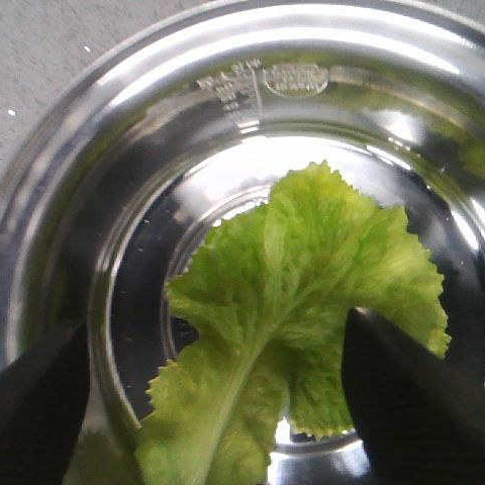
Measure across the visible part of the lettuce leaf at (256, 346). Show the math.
True span ≈ 15.6 cm
Edge pixels: (139, 433), (409, 234)
Span in pixels = √((409 − 139)² + (433 − 234)²) = 335 px
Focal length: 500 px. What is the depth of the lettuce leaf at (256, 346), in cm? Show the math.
Distance = focal length × true span / span in pixels = 500 × 15.6 / 335 = 23.3 cm
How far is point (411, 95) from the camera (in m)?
0.207
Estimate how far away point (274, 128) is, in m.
0.252
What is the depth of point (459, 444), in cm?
7.0
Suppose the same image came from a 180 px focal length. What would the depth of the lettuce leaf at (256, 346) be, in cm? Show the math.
Distance = focal length × true span / span in pixels = 180 × 15.6 / 335 = 8.4 cm
